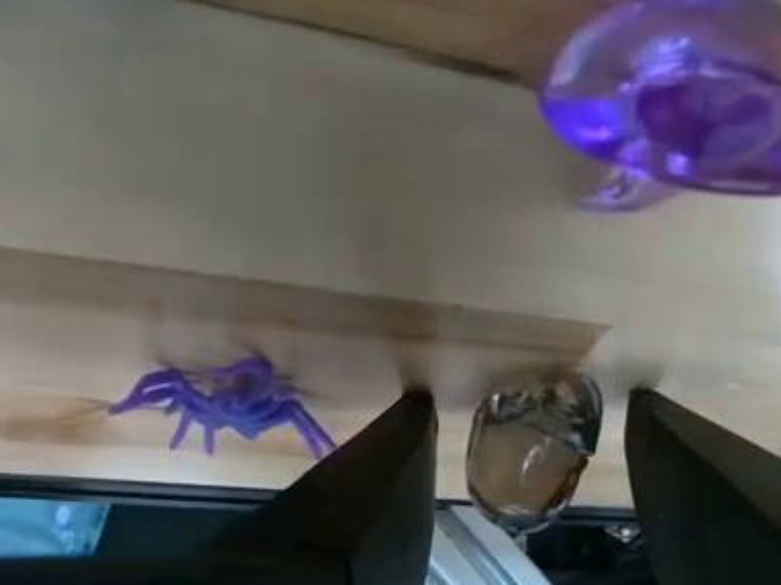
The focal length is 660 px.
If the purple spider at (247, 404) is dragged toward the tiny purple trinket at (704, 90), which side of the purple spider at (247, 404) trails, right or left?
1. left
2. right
1
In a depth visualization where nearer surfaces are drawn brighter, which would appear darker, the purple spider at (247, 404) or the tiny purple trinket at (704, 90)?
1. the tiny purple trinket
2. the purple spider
2
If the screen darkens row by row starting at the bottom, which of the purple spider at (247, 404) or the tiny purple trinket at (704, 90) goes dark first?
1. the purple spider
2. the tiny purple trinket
1
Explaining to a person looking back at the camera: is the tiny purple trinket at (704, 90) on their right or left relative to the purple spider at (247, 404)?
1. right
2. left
2
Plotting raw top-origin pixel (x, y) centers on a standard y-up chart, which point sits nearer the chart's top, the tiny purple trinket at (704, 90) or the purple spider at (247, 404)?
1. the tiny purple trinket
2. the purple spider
2
